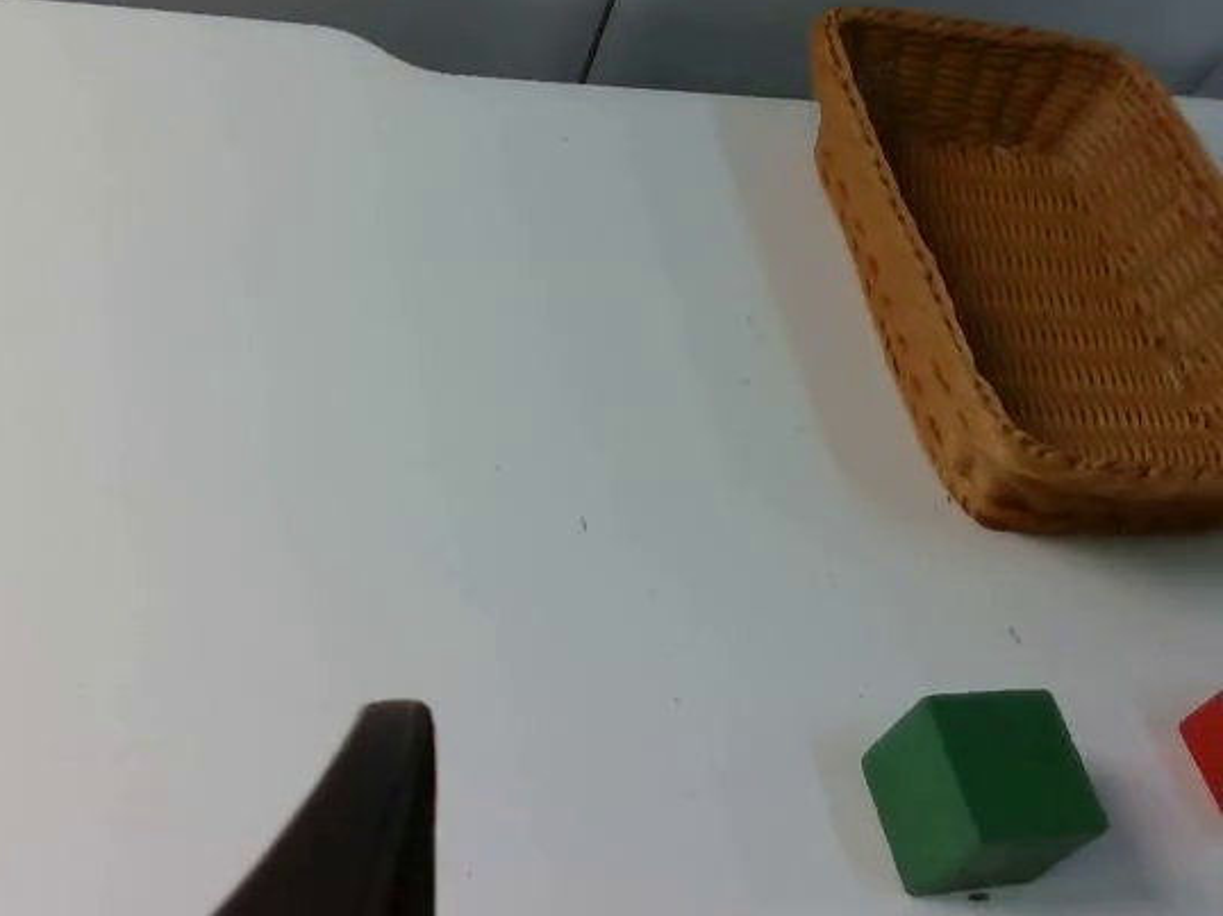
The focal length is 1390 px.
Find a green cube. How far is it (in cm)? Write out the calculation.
Location: (983, 792)
Opposite edges: (883, 822), (1076, 754)
Span in the image = √((1076 − 883)² + (822 − 754)²) = 205 px
True span ≈ 6.6 cm
Distance from the camera = focal length × true span / span in the image = 1390 × 6.6 / 205 = 44.8 cm
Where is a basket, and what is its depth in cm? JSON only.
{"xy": [1024, 189], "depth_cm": 74.1}
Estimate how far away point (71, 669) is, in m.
0.453
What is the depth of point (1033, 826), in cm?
43.9
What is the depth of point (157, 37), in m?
0.665
